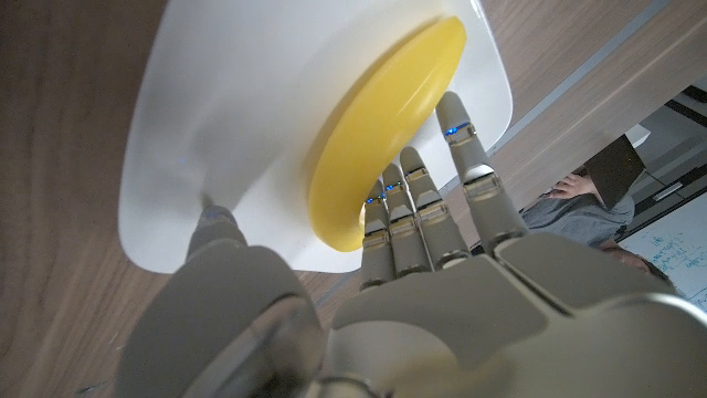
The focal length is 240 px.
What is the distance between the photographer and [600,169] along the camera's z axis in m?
0.586

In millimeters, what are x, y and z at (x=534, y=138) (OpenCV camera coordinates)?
(200, -74, 273)

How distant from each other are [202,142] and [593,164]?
834mm

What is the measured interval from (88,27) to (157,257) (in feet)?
0.410

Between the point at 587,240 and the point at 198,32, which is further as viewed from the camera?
the point at 587,240

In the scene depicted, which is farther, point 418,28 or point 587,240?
point 587,240

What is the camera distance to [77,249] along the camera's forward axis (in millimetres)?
139

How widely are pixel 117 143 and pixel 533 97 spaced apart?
11.49 inches

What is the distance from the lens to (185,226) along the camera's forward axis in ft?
0.507

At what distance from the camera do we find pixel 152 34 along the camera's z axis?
0.090m

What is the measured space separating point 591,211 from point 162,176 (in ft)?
5.251

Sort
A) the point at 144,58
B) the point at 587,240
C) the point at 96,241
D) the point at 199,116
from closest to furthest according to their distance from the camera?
the point at 144,58, the point at 199,116, the point at 96,241, the point at 587,240

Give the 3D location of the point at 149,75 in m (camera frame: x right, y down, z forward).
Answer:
(-0.082, -0.050, 0.098)

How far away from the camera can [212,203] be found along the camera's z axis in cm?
15.0

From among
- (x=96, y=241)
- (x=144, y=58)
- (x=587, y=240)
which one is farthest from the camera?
(x=587, y=240)

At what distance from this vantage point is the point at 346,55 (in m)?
0.121

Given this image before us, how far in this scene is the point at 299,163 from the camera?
5.93 inches

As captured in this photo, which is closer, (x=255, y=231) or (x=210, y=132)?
(x=210, y=132)

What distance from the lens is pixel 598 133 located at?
1.115 ft

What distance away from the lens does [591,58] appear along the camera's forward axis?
0.692 feet

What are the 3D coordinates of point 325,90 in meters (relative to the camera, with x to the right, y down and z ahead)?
(-0.016, -0.059, 0.129)

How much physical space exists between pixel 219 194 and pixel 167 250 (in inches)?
2.23

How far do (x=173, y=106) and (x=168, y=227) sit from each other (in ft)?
0.247
